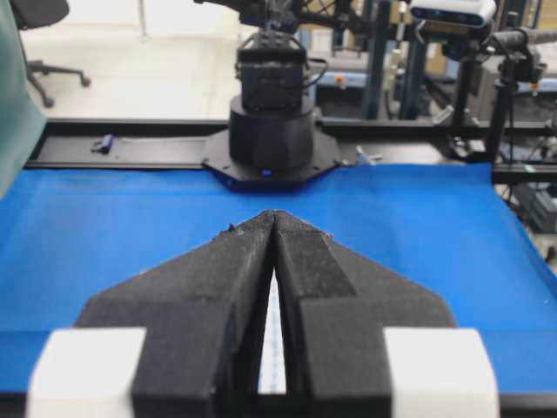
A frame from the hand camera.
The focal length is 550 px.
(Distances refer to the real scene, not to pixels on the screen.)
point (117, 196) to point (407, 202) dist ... 40 cm
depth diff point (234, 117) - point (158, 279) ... 69 cm
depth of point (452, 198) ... 76 cm
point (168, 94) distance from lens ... 315 cm
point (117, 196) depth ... 76 cm
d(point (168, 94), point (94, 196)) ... 249 cm
